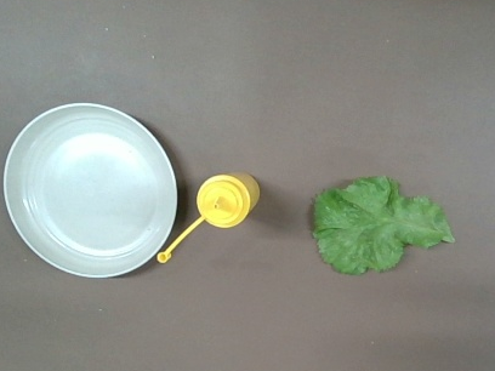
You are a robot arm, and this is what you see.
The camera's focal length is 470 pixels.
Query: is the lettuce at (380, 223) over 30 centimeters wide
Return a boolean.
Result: false
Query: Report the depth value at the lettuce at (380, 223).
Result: 55.6 centimeters or so.
